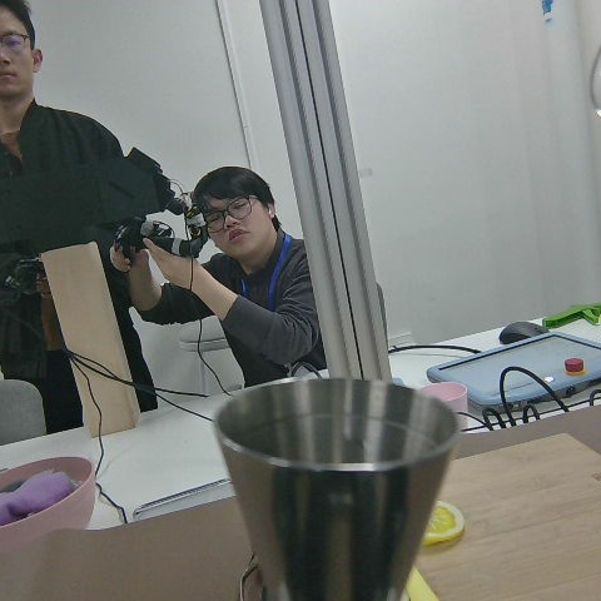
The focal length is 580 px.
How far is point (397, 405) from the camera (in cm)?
12.7
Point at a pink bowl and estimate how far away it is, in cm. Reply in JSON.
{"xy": [73, 512], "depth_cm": 74.0}
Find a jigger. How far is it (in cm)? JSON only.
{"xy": [292, 431], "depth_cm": 13.5}
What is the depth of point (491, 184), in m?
2.623
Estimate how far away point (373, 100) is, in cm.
247.6
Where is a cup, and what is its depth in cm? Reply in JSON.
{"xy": [448, 388], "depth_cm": 87.5}
